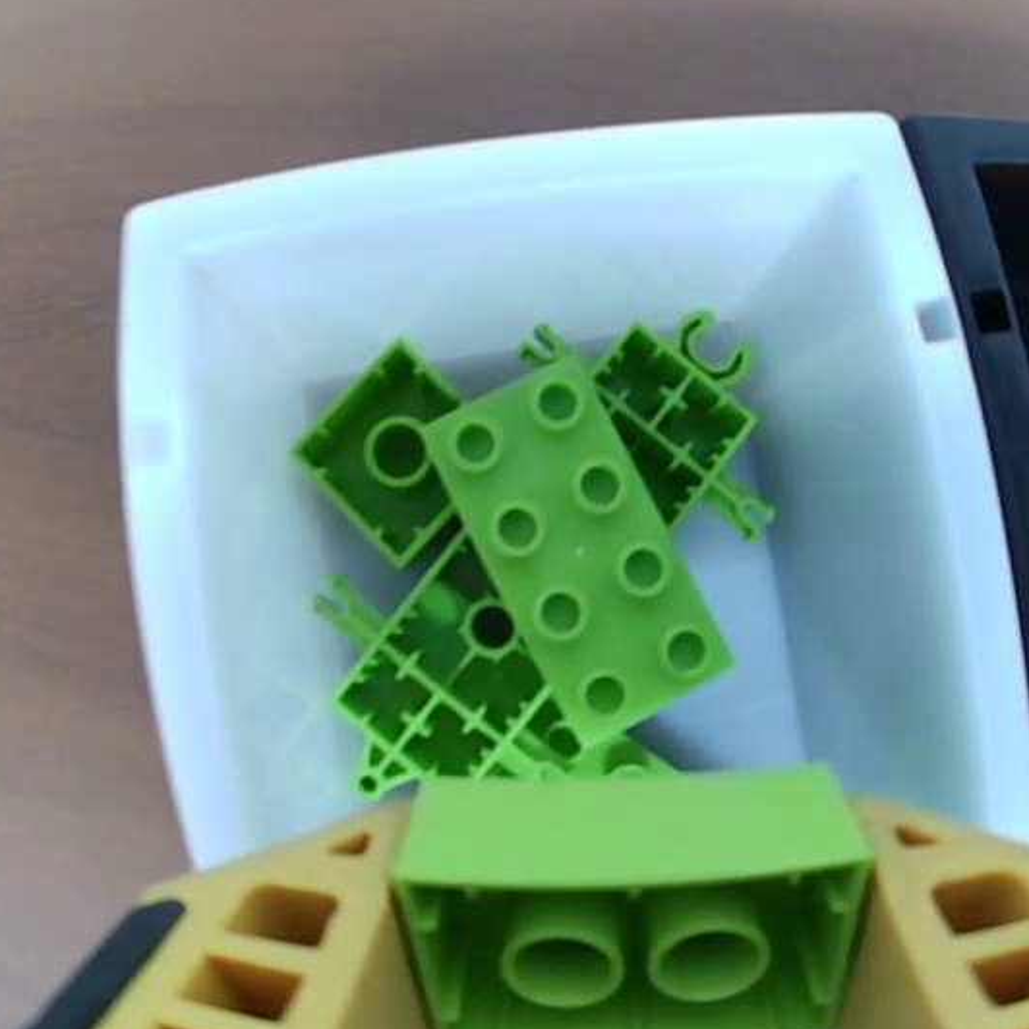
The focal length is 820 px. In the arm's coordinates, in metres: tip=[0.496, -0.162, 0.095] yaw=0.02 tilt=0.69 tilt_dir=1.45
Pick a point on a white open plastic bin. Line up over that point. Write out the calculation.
White open plastic bin: pixel (157, 532)
Spot straight below the gripper: (630, 855)
Offset right in the image ≈ -0.059 m
Offset up in the image ≈ 0.038 m
Image right, in the arm's axes = (cos(yaw), sin(yaw)) = (cos(0.02), sin(0.02)) = (1.000, 0.020)
Image up, in the arm's axes = (-sin(yaw), cos(yaw)) = (-0.020, 1.000)
Move = offset right · image right + offset up · image up = -0.059 · (1.000, 0.020) + 0.038 · (-0.020, 1.000) = (-0.060, 0.037) m
New position = tip + move = (0.496, -0.162) + (-0.060, 0.037) = (0.436, -0.125) m
Distance to move = √((-0.060)² + 0.037²) = 0.070 m
Lined up to begin with (within 0.02 m)? 0.070 ≥ 0.02, so no
